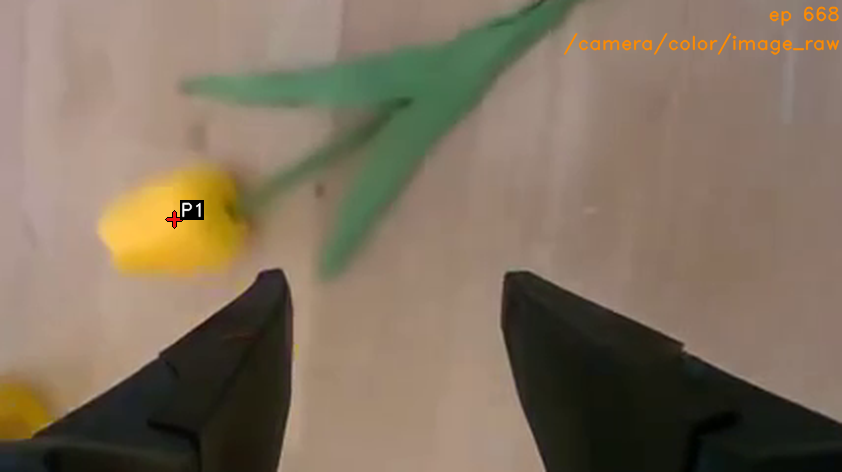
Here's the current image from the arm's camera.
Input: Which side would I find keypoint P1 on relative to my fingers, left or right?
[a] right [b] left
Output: b
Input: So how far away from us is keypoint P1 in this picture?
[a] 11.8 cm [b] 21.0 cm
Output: b
